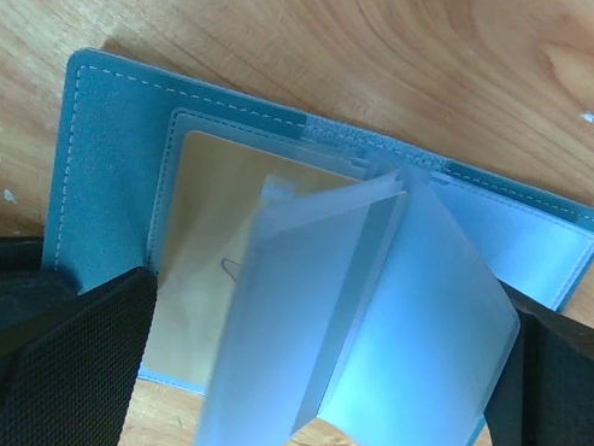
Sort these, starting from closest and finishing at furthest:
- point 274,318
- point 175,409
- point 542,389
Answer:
point 542,389
point 274,318
point 175,409

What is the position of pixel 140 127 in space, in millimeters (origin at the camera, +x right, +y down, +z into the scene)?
(-40, -24, 134)

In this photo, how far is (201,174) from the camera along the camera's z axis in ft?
0.456

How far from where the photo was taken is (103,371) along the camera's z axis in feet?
0.387

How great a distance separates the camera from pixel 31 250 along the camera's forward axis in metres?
0.151

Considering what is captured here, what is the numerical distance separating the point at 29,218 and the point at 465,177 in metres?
0.127

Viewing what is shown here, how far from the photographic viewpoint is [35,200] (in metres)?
0.152

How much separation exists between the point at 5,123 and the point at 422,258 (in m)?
0.117

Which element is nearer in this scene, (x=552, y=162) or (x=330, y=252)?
(x=330, y=252)

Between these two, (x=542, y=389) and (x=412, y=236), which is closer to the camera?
(x=542, y=389)

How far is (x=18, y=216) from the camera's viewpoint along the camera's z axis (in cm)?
15.4

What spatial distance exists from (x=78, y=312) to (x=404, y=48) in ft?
0.331

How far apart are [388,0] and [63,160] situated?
0.094 metres

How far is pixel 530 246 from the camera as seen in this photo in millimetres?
154

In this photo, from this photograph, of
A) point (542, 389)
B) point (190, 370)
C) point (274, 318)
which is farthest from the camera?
point (190, 370)

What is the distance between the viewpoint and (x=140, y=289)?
0.141 metres

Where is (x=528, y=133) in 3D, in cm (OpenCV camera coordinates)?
(6.7, -2.6, 14.6)

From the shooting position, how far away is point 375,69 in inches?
5.41

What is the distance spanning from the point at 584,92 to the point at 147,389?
6.68 inches

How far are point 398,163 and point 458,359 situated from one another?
0.055 meters

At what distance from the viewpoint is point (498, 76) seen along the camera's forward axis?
0.139 meters

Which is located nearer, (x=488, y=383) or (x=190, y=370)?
(x=488, y=383)

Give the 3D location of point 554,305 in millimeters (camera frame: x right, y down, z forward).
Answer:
(84, 27, 165)
